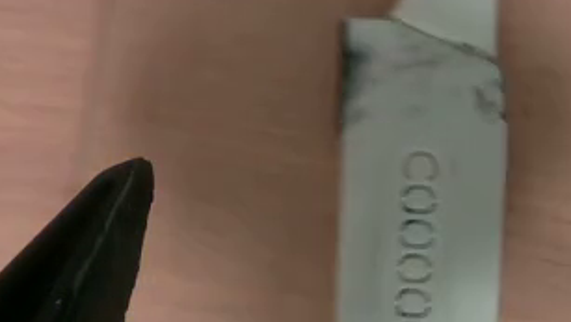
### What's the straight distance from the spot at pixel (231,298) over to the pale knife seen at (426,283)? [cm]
~5.9 cm.

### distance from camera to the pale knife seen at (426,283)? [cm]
~17.0 cm.

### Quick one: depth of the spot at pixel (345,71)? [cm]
~18.3 cm.

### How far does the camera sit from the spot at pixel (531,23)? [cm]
~19.2 cm.

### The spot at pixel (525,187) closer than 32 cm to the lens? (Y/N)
Y.

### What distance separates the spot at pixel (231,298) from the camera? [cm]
~18.4 cm.

